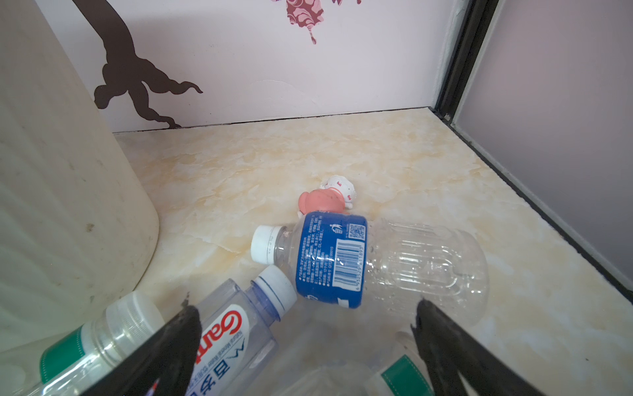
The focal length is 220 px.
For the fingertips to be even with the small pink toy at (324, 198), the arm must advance fourteen centimetres.
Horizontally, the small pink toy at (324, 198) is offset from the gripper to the right.
